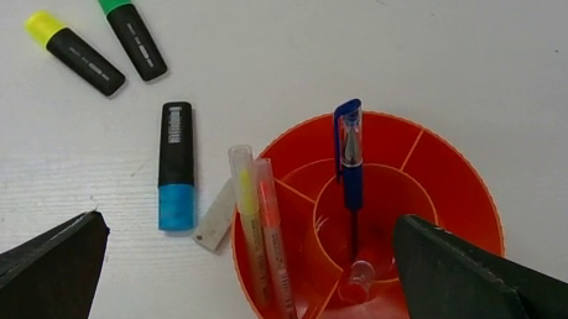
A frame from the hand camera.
Q: Is the yellow-capped highlighter seen at <56, 37> within a radius of 210 millimetres around the gripper fingertips? Return a boolean.
A: False
Q: Compared with the jaws, is the blue pen on the left or the right?
A: Right.
Q: need to line the fingers up with the blue-capped highlighter seen at <177, 145>, which way, left or right?
A: Left.
